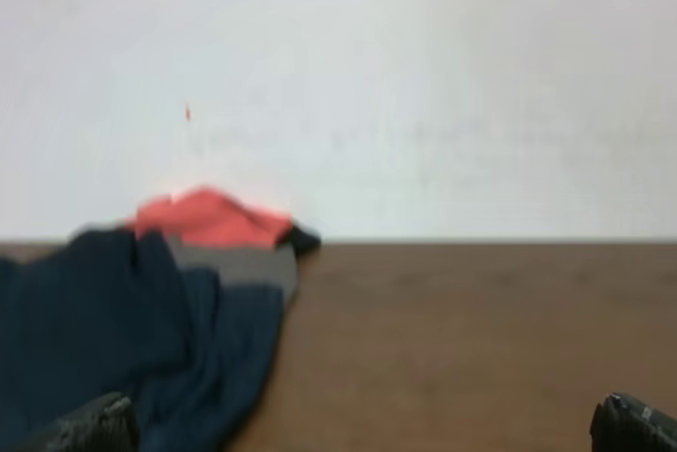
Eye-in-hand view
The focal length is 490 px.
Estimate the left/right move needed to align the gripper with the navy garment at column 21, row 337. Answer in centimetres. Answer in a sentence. Taken left-right from the claw, the navy garment at column 21, row 337 is located 26.9 centimetres to the left.
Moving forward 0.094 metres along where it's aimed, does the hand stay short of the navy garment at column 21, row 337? yes
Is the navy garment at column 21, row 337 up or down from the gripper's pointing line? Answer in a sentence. To aim directly at the navy garment at column 21, row 337, the end effector must shift, in its own frame, down.
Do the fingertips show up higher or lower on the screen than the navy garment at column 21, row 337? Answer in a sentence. In the shot, the fingertips appear lower than the navy garment at column 21, row 337.
